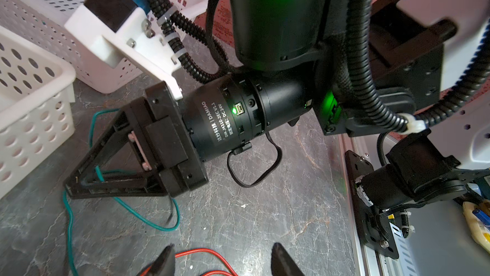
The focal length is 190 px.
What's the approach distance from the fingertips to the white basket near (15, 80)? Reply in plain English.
The white basket near (15, 80) lies ahead of the gripper tips, along the gripper axis, by 5.3 inches.
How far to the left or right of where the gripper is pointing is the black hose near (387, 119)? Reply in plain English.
I need to move sideways to line up with the black hose near (387, 119), and the move is 3.7 inches right.
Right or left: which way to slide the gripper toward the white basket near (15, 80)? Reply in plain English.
With respect to the fingers, the white basket near (15, 80) is located on the left.
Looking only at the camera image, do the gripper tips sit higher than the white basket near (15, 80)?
No.
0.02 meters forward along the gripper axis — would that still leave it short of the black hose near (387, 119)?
Yes.
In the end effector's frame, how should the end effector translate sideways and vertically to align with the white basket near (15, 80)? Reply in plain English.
Aligning the claw with the white basket near (15, 80) in the tool frame takes 8.2 inches left and 2.3 inches up.
